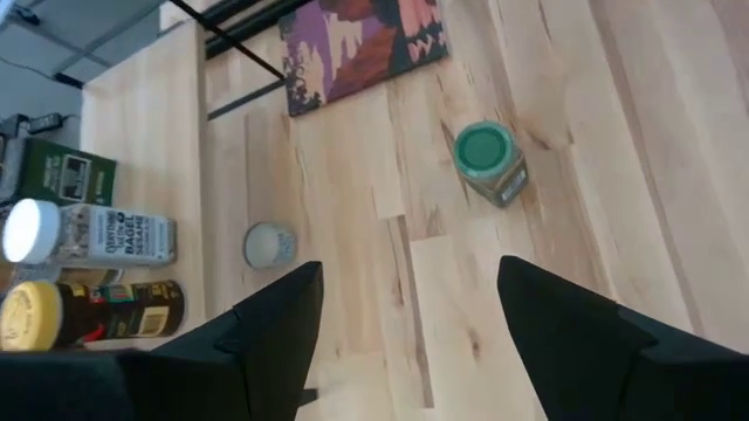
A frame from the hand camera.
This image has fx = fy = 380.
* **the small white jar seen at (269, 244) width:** 6.6 cm
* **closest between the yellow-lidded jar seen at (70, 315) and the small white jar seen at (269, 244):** the yellow-lidded jar
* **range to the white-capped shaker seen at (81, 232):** 27.3 cm
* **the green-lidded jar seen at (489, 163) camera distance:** 27.4 cm
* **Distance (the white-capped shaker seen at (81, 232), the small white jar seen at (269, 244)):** 19.3 cm
